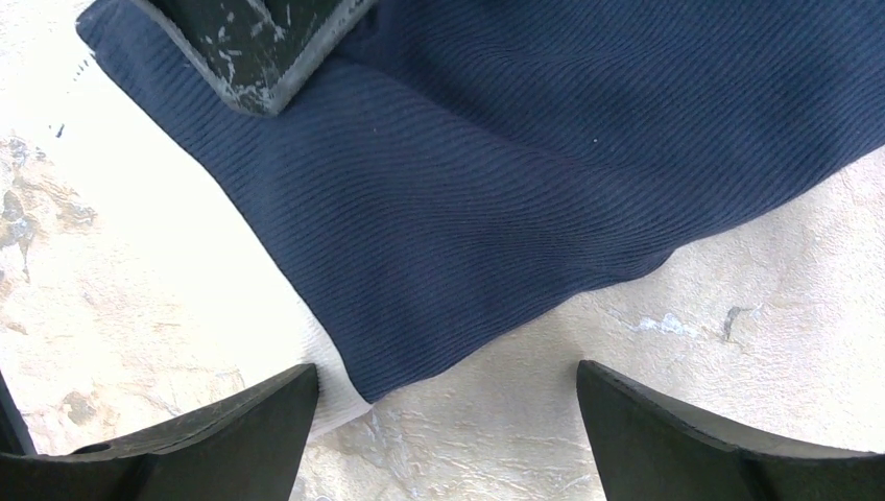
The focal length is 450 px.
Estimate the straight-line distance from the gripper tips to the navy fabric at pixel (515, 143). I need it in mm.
About 73mm straight-line.
